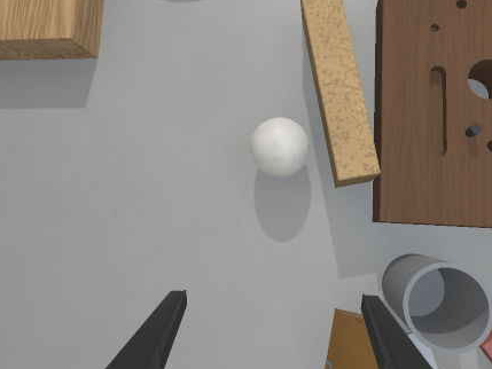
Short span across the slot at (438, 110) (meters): 0.01
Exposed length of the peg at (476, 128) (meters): 0.01
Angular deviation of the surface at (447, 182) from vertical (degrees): 90
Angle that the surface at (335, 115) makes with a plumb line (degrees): 90
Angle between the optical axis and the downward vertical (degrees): 13
